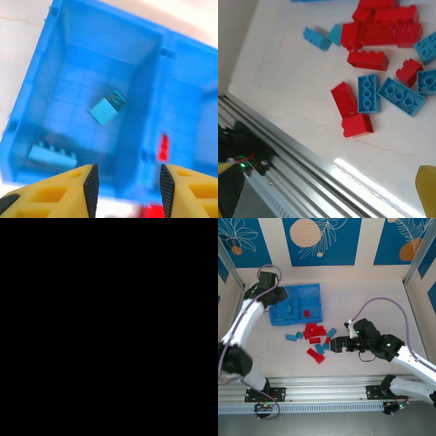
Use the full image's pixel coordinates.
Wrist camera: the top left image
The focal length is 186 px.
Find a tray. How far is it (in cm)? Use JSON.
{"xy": [42, 82], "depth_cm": 22.6}
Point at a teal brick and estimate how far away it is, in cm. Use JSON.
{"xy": [108, 110], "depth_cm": 28.6}
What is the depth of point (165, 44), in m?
0.24
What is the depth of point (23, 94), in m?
0.19
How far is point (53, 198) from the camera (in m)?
0.07
